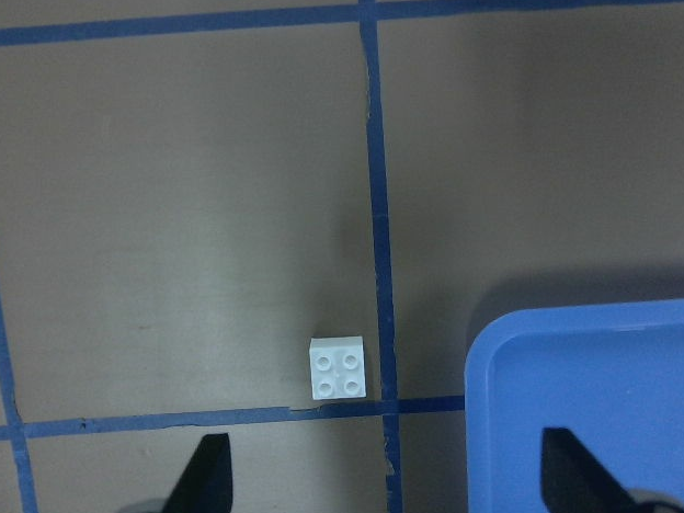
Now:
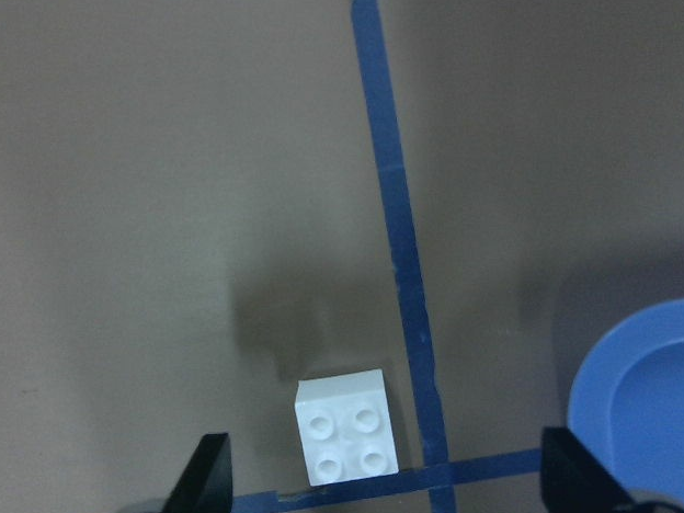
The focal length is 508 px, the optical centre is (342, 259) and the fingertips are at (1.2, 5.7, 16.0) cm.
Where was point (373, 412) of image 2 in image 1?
[354, 357]
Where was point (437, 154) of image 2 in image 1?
[408, 210]
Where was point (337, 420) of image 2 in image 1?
[333, 360]
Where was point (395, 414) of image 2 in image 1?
[367, 365]
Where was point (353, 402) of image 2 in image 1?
[343, 351]
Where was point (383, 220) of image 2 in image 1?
[372, 247]
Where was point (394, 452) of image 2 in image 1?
[364, 383]
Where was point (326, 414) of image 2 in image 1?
[327, 356]
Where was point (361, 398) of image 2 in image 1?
[348, 350]
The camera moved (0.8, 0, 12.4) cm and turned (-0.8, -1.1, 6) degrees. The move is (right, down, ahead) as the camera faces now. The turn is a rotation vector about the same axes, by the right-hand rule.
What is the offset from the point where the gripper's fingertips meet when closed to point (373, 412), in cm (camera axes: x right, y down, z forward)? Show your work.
Same point in image 1: (354, 357)
Lens distortion: small
Without the rotation = (354, 357) rotated by (0.8, 1.1, -6) degrees = (373, 347)
Disparity in y = 347 − 412 = -65 px
Pixels from centre = 347 − 259 = 88 px
Depth = (focal length × move down − pixels from centre × move ahead) / disparity = (508 × 0 − 88 × 12.4) / (-65) = (0 − 1091.2) / (-65) = -1091.2 / (-65) = 16.8 cm
Right of the camera = (x − centre x) × depth / focal length = (373 − 342) × 16.8 / 508 = 1.0 cm
Down from the camera = (y − centre y) × depth / focal length = (412 − 259) × 16.8 / 508 = 5.1 cm
Offset = (right, down, depth) − fingertips = (1.0, 5.1, 16.8) − (1.2, 5.7, 16.0) = (-0.2, -0.6, 0.8) cm
Between the fingers? maybe
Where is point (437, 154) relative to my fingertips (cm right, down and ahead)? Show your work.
Same point in image 1: (408, 210)
Lens distortion: small
Without the rotation = (408, 210) rotated by (0.8, 1.1, -6) degrees = (412, 196)
Disparity in y = 196 − 154 = 42 px
Pixels from centre = 196 − 259 = -63 px
Depth = (focal length × move down − pixels from centre × move ahead) / disparity = (508 × 0 − (-63) × 12.4) / 42 = (0 − (-781.2)) / 42 = 781.2 / 42 = 18.6 cm
Right of the camera = (x − centre x) × depth / focal length = (437 − 342) × 18.6 / 508 = 3.5 cm
Down from the camera = (y − centre y) × depth / focal length = (154 − 259) × 18.6 / 508 = -3.8 cm
Offset = (right, down, depth) − fingertips = (3.5, -3.8, 18.6) − (1.2, 5.7, 16.0) = (2.3, -9.5, 2.6) cm
Between the fingers? no
